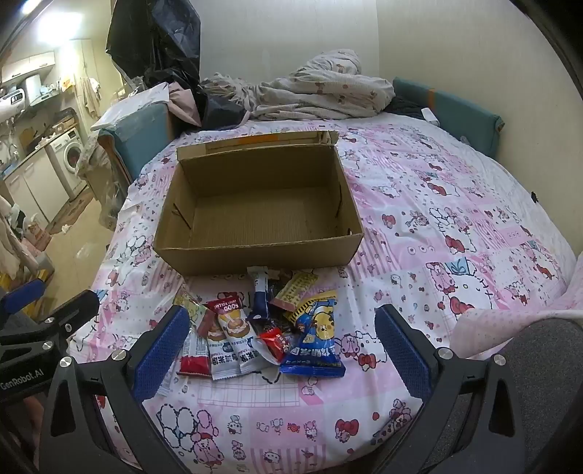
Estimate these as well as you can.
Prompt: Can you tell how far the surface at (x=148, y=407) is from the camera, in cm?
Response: 18.7

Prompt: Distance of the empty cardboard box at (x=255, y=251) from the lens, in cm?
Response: 28.1

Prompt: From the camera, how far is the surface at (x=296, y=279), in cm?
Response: 32.2

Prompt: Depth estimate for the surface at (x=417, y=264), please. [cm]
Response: 31.3

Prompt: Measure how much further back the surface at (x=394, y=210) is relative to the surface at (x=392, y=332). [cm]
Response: 31.7

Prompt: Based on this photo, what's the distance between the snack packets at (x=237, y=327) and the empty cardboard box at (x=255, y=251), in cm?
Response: 9.7

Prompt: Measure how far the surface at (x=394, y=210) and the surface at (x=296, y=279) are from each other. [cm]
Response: 24.8

